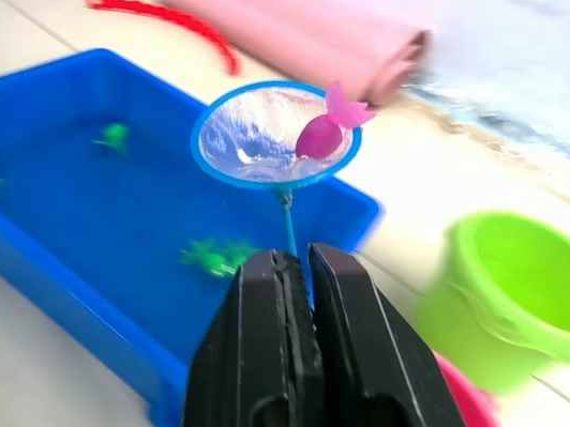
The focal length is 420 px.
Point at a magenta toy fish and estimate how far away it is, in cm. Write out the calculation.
Pixel: (319, 139)
Opposite edges: (297, 155), (351, 102)
Apparent span = sqrt((351 - 297)^2 + (155 - 102)^2) = 76 px
Real span ≈ 3.6 cm
Distance from the camera = focal length * real span / apparent span = 420 * 3.6 / 76 = 19.9 cm
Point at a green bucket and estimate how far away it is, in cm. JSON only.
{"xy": [483, 318], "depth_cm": 23.7}
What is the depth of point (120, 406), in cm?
23.1
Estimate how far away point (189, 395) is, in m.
0.061
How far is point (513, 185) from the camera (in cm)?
50.7
